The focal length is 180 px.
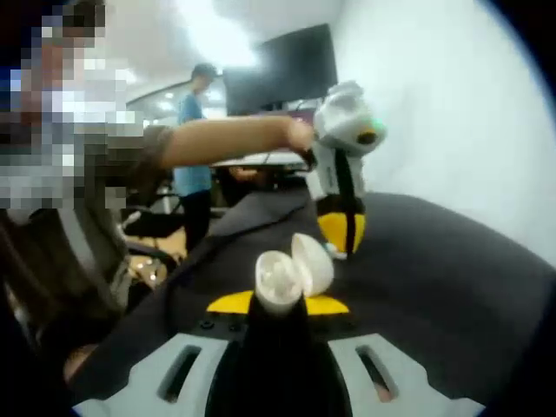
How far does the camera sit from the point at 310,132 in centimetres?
21.5

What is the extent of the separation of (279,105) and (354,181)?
72.8cm

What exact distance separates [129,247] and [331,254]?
56.5cm

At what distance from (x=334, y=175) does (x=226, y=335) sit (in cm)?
18.9

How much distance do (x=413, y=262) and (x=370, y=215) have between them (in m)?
0.208

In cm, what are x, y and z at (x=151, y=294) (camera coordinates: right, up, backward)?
(-11.5, -7.5, -12.4)

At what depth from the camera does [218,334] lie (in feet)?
0.210

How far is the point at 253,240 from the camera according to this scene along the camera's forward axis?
252 millimetres

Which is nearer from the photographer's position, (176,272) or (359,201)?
(176,272)

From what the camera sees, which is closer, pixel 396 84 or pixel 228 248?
pixel 228 248

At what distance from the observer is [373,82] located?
33.62 inches

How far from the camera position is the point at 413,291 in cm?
12.5

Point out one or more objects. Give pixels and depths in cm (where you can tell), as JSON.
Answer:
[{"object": "black worktop", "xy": [453, 278]}, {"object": "open charging case", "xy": [293, 271], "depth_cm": 11.7}]

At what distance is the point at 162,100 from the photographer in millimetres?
2390

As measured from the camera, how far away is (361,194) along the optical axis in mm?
224

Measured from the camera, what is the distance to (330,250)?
201mm

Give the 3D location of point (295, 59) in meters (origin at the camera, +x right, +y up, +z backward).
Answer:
(0.071, 0.636, -0.583)
